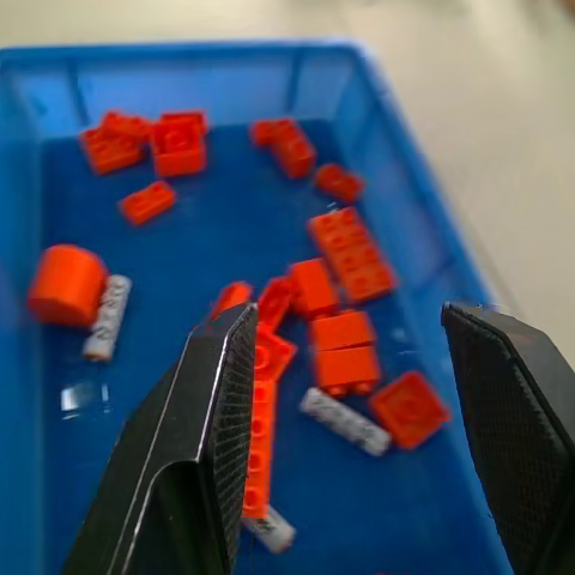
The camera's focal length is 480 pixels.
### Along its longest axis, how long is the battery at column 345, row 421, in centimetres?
4.9 cm.

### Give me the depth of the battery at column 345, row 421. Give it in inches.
9.4 in.

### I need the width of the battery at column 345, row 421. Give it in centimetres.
1.5 cm.

